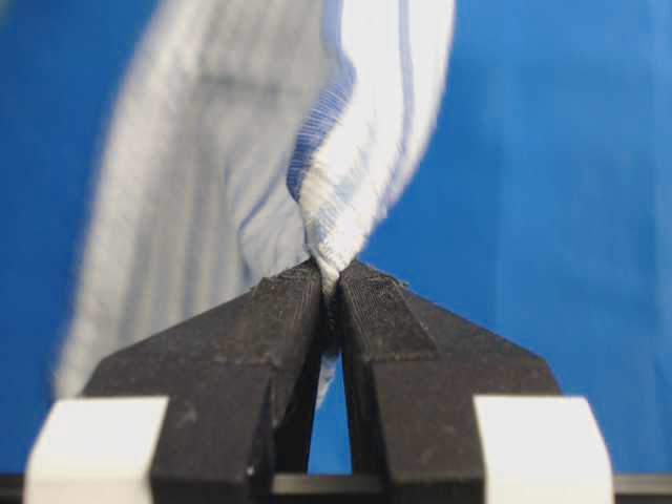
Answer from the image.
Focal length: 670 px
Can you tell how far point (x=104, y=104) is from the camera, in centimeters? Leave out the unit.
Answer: 34.7
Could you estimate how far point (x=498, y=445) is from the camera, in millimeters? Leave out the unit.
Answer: 71
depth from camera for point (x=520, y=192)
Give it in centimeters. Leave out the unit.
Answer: 29.0
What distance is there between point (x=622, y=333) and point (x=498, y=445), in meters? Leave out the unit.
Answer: 0.210
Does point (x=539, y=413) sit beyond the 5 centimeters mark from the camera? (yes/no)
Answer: Yes
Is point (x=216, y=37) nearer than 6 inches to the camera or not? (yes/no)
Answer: No
